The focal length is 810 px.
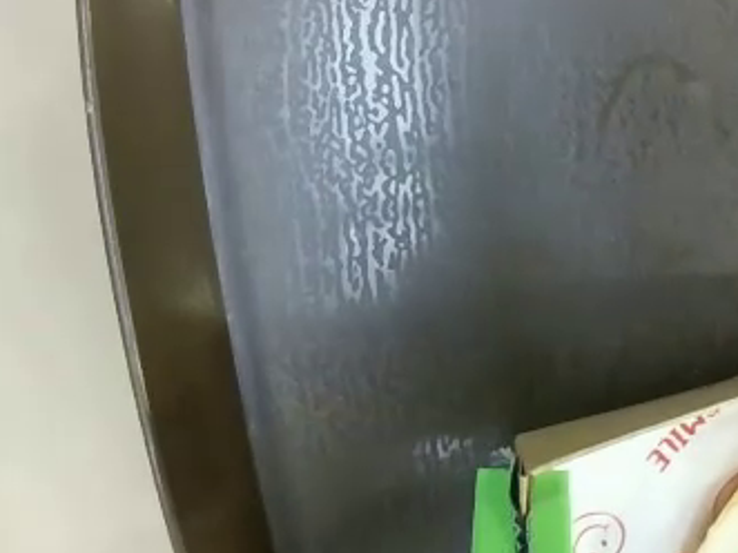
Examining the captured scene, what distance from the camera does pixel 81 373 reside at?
0.44 m

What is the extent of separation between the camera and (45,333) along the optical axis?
43.5cm

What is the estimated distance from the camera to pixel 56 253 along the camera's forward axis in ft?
1.40

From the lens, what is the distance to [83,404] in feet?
1.44

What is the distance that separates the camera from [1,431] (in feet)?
1.46

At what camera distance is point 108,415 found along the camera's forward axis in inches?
17.29

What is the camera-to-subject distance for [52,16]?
40.9 cm
